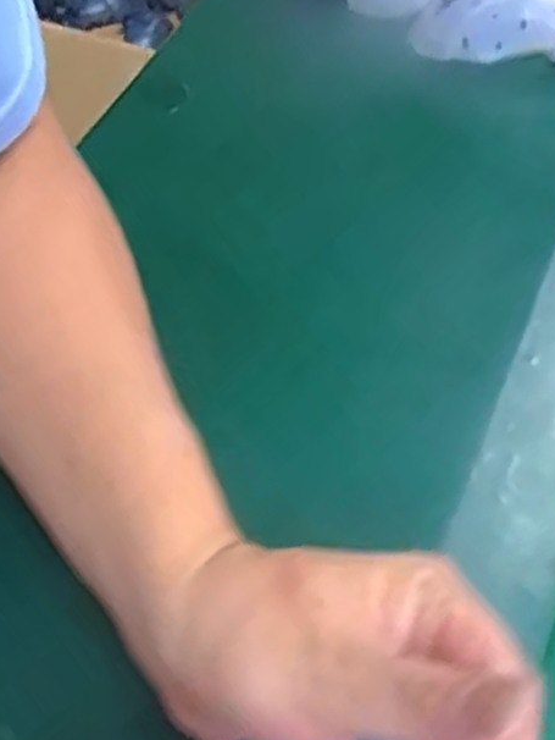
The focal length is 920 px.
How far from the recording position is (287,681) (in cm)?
25.1

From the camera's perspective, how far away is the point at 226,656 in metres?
0.264

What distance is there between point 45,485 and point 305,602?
11.7cm

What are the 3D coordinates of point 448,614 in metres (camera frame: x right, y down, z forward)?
(0.050, 0.072, 0.269)

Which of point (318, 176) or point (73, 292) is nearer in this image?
point (73, 292)

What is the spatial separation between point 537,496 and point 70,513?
0.192 m

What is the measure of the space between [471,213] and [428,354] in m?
0.091

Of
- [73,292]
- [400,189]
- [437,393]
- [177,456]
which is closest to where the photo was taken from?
[177,456]

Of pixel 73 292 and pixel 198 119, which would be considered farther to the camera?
pixel 198 119

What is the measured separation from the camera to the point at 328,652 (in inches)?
9.85

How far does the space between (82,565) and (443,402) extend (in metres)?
0.182

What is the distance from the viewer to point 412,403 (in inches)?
16.42

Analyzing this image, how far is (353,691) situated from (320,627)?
0.024 m

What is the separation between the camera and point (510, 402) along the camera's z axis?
1.321 ft

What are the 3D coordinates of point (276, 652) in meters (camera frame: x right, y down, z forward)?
(0.000, 0.079, 0.257)

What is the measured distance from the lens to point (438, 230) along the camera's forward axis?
18.77 inches

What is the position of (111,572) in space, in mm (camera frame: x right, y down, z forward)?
(-56, 68, 309)

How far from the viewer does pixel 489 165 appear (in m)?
0.493

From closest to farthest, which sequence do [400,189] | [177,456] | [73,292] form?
1. [177,456]
2. [73,292]
3. [400,189]

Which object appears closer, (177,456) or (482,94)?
(177,456)

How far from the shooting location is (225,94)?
0.514 meters

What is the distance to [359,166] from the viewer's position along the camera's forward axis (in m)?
0.502

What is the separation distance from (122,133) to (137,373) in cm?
19.0
